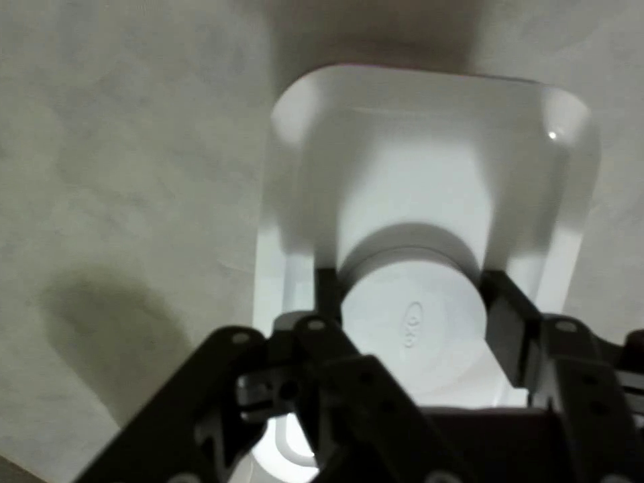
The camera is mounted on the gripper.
What is the distance between the camera and the spot at pixel (171, 401)? Reply in plain English.

The spot at pixel (171, 401) has a depth from the camera of 9.5cm.

Which of the spot at pixel (298, 263) and the spot at pixel (48, 194) is at the front, depth-wise? Reply in plain English.

Of the spot at pixel (298, 263) and the spot at pixel (48, 194), the shallower in depth is the spot at pixel (298, 263).

What is the Euclidean distance between the round white button at (415, 308) and the spot at pixel (270, 298)? Reply in plain English.

The vector from the round white button at (415, 308) to the spot at pixel (270, 298) has a length of 5.0cm.

which one closer to camera, the spot at pixel (606, 384) or the spot at pixel (439, 225)? Reply in plain English.

Checking the spot at pixel (606, 384) against the spot at pixel (439, 225), the one with less depth is the spot at pixel (606, 384).

Do you think the spot at pixel (368, 369) or the spot at pixel (270, 298) is closer to the camera? Reply in plain English.

Of the spot at pixel (368, 369) and the spot at pixel (270, 298), the one in front from the camera's view is the spot at pixel (368, 369).

